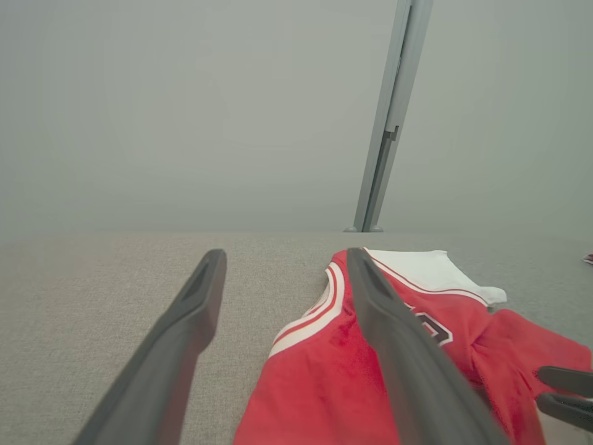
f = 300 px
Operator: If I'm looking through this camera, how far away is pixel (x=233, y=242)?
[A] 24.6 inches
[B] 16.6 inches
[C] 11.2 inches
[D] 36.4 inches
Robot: B
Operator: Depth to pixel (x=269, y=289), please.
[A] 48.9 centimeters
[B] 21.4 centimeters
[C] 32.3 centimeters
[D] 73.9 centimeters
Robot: C
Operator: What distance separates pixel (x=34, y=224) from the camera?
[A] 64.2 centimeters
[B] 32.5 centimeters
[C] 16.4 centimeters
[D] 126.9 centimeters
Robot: A
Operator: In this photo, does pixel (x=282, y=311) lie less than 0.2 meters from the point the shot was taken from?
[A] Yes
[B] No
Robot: B
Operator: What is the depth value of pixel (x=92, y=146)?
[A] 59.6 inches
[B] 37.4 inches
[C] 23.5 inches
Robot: C
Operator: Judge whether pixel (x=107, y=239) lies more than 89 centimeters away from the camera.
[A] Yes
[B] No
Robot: B
